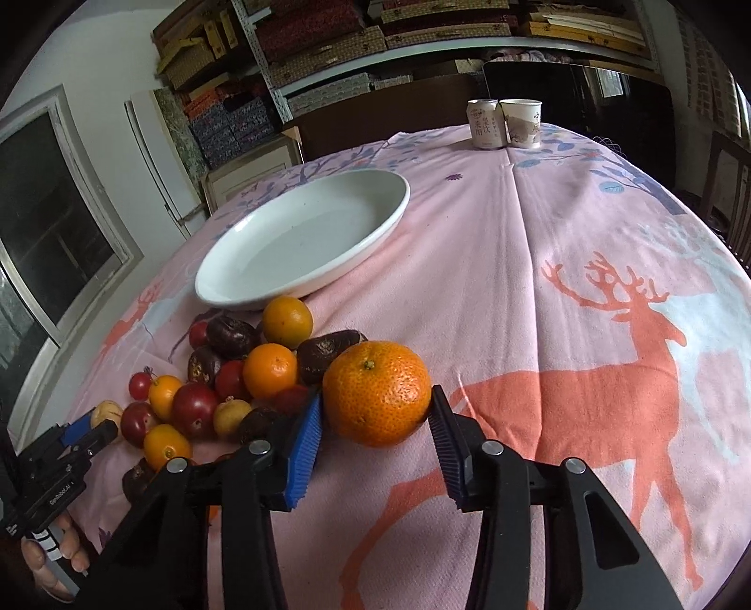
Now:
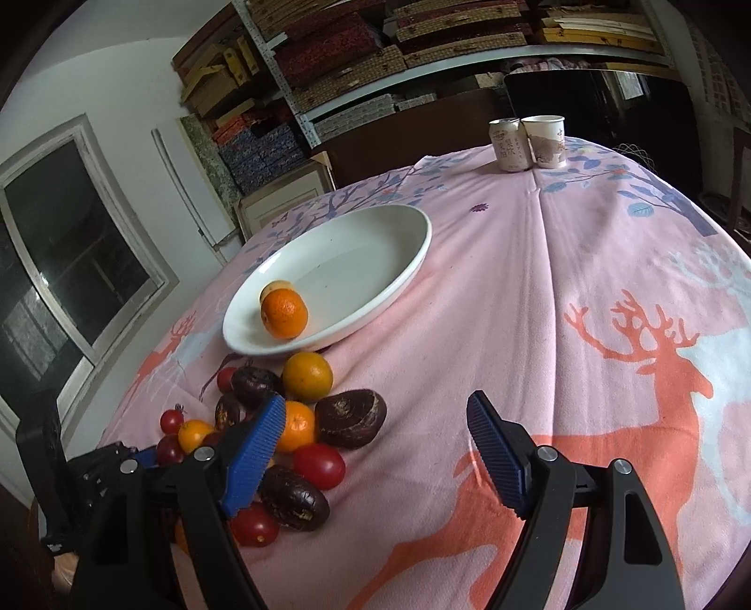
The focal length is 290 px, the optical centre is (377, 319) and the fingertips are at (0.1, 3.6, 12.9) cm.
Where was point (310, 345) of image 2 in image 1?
[288, 291]
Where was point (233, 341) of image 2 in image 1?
[207, 295]
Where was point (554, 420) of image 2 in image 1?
[538, 357]
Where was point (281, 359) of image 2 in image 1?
[257, 309]
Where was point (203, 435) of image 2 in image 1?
[173, 391]
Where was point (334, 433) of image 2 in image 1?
[319, 371]
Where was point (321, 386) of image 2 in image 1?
[302, 330]
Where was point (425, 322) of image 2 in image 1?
[405, 272]
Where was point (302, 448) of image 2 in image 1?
[285, 388]
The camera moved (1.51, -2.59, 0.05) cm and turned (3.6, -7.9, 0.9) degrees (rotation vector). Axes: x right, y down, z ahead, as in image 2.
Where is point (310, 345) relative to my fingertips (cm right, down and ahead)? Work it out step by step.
Match in image 1: (288, 291)
Lens distortion: small
With the camera's turn undone = (288, 291) rotated by (-3.6, 7.9, -0.9) degrees = (330, 311)
Parallax in y = 311 - 345 = -34 px
Pixels from centre = 311 - 319 = -8 px
Depth = (focal length * move down - pixels from centre * move ahead) / parallax = (290 * (-2.59) - (-8) * 0.05) / (-34) = (-751.1 - (-0.4)) / (-34) = -750.7 / (-34) = 22.1 cm
Right of the camera ~ -5.3 cm
Down from the camera ~ 2.0 cm
From the fingertips = (right, down, depth) - fingertips = (-5.3, 2.0, 22.1) - (0.1, 3.6, 12.9) = (-5.4, -1.6, 9.2) cm
Is that point where the fingertips would close? no
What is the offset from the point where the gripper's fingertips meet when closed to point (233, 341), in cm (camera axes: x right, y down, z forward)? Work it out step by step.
Match in image 1: (207, 295)
Lens distortion: too large to triangulate
Depth ~ 26.7 cm
Right of the camera ~ -14.6 cm
Down from the camera ~ 2.2 cm
From the fingertips = (right, down, depth) - fingertips = (-14.6, 2.2, 26.7) - (0.1, 3.6, 12.9) = (-14.7, -1.4, 13.8) cm
Is that point where the fingertips would close? no
